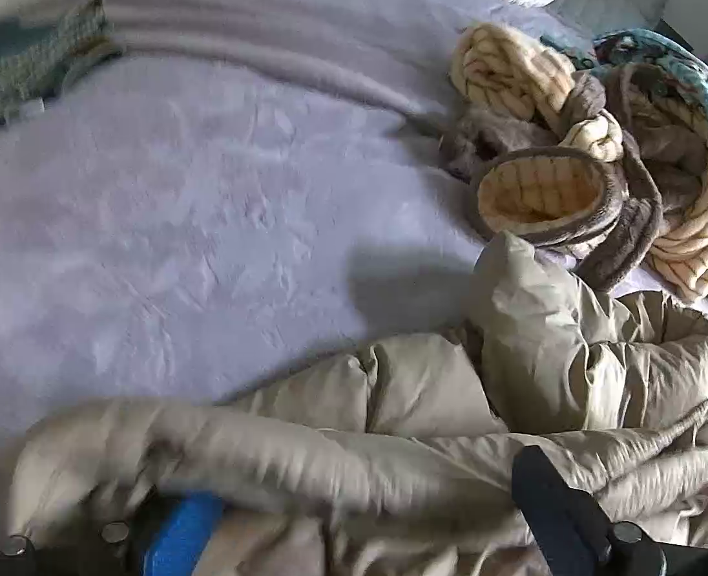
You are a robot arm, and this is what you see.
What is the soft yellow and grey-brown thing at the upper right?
A bundled fleecy garment, possibly a robe
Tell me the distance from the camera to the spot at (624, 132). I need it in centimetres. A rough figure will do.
33 cm
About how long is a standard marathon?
About 42.2 kilometres
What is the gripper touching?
It appears to be touching the puffy beige padded fabric.
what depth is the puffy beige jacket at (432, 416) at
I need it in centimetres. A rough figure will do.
17 cm
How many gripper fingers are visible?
Two gripper fingers are visible.
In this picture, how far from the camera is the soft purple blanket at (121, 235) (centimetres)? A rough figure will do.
22 cm
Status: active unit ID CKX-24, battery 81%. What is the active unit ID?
The active unit ID is CKX-24.
